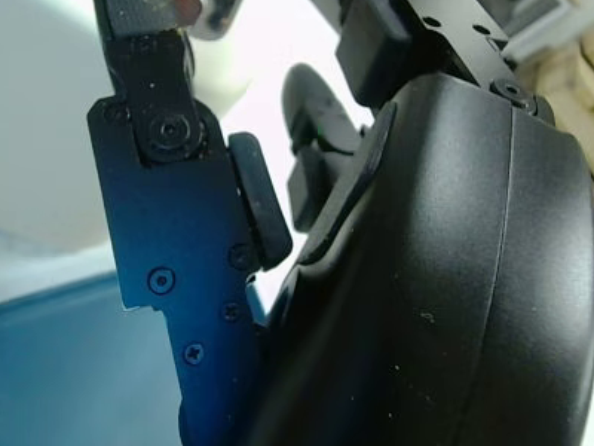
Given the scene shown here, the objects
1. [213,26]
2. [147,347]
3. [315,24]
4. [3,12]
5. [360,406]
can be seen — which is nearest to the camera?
[360,406]

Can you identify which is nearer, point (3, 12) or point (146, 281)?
point (146, 281)

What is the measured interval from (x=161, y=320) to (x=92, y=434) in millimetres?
65

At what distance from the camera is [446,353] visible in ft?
0.212

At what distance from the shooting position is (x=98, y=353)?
24.1cm

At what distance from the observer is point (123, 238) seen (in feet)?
0.243

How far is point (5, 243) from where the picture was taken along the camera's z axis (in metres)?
0.232

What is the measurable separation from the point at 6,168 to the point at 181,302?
15.8cm

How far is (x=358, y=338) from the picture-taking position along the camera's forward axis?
0.064 m

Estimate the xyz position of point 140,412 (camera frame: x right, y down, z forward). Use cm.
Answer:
(-8.3, 9.9, 24.3)

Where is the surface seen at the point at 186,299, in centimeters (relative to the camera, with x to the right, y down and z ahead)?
(-1.8, 1.2, 7.4)

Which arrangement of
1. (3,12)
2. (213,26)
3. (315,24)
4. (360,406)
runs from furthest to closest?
(315,24), (213,26), (3,12), (360,406)

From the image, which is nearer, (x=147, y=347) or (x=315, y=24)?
(x=147, y=347)

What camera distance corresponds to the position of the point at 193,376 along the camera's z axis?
0.073 metres

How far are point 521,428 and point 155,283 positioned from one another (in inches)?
2.26

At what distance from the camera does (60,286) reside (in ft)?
0.789

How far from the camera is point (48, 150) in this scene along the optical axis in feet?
0.571

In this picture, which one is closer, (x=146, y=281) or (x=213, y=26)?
(x=146, y=281)

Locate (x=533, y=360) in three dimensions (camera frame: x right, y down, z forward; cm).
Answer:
(3.3, 1.9, 6.6)

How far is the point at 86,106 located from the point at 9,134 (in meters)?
0.041

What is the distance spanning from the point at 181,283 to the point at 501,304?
4.9cm

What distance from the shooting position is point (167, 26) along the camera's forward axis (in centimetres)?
8.0

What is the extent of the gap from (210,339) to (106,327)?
199 millimetres
